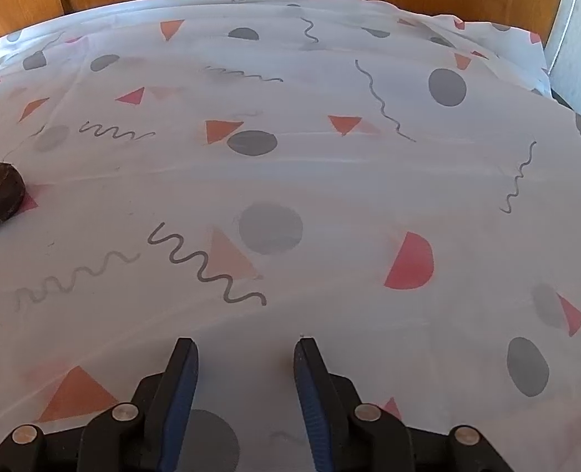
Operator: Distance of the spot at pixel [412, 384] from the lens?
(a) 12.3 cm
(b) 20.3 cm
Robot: (a) 12.3 cm
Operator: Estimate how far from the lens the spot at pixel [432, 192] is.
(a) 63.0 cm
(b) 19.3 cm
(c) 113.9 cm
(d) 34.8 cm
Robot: (b) 19.3 cm
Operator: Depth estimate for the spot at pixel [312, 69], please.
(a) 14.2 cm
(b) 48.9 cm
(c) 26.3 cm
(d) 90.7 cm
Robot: (c) 26.3 cm
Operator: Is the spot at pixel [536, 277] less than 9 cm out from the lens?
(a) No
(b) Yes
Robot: (a) No
